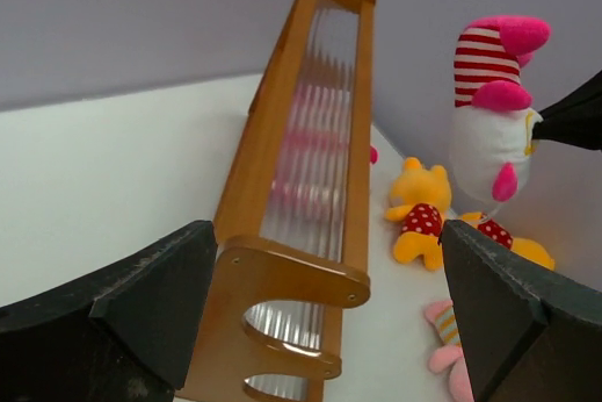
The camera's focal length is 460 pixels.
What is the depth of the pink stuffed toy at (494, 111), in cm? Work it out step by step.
True size ≈ 16.7 cm
Edges: (485, 202), (505, 16)
Size in pixels = √((505 - 485)² + (202 - 16)²) = 187 px
Depth = focal length · true size / size in pixels = 460 · 16.7 / 187 = 41.1 cm
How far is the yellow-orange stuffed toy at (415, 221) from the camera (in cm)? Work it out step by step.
True size ≈ 16.9 cm
Edges: (411, 260), (423, 167)
Size in pixels = √((423 - 411)² + (260 - 167)²) = 94 px
Depth = focal length · true size / size in pixels = 460 · 16.9 / 94 = 82.7 cm
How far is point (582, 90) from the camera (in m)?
0.413
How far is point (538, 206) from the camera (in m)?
0.847
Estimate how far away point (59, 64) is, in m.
0.616
